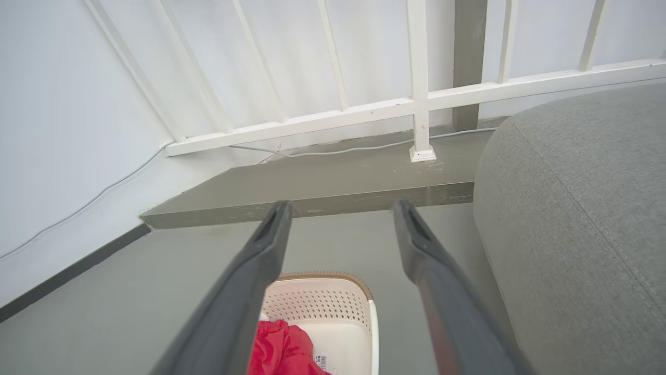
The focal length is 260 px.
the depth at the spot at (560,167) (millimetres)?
Close to 281 millimetres.
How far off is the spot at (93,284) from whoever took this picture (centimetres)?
Estimated at 81.5 centimetres.
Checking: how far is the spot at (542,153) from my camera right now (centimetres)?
The depth is 31.0 centimetres.
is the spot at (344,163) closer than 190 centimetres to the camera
Yep
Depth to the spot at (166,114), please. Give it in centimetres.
It's about 81.2 centimetres away.
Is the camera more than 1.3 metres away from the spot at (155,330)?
Nope
